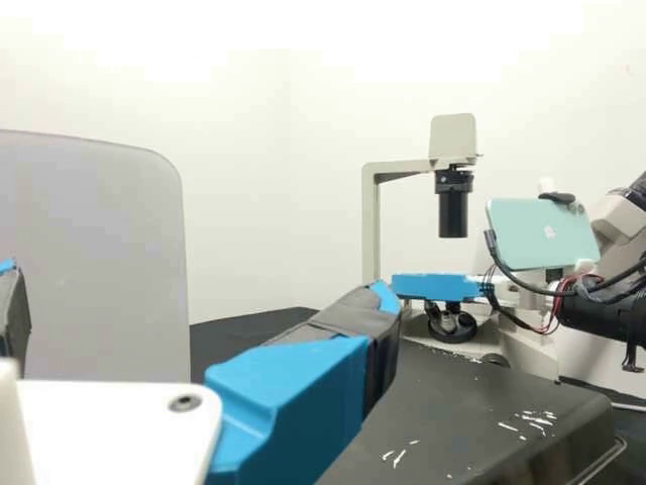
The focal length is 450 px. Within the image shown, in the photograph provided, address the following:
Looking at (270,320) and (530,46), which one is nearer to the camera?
(530,46)

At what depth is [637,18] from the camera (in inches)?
29.22

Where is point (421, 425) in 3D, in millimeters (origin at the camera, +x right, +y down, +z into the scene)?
(79, 142, 357)

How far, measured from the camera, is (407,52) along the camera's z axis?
3.502ft

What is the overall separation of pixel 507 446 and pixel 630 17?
2.512 feet

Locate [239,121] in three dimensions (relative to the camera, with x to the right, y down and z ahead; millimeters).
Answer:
(-228, -345, 1275)

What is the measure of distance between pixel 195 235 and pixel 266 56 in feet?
1.886

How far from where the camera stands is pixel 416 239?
1.093 m

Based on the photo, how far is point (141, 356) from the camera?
0.443m

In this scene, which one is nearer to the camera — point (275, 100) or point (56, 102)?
point (56, 102)

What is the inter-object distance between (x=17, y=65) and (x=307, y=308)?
911 mm

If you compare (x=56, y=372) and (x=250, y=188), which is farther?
(x=250, y=188)

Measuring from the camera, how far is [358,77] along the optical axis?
1.178 m

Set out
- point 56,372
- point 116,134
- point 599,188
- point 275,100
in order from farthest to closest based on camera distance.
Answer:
point 275,100, point 116,134, point 599,188, point 56,372

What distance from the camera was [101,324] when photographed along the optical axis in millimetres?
417

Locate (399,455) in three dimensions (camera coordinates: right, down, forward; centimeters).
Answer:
(5.4, 14.6, 31.6)

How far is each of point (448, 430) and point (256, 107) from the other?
1.140 m

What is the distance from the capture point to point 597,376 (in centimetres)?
74.6

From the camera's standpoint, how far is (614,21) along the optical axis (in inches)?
30.15

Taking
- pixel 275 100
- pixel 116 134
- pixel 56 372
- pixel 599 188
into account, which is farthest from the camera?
pixel 275 100

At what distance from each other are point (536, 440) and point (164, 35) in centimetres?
116.5

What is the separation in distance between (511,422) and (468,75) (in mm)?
796

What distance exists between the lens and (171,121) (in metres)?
1.141
